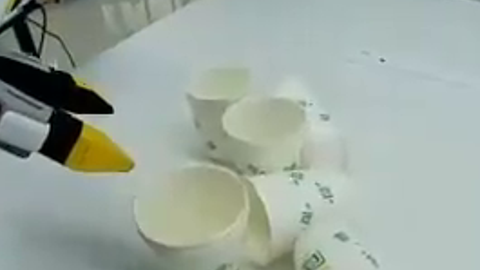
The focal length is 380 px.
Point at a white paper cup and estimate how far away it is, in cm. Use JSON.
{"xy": [192, 209], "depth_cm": 26.0}
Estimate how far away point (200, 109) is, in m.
0.38
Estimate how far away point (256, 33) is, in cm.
71.5
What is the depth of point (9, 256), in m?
0.33
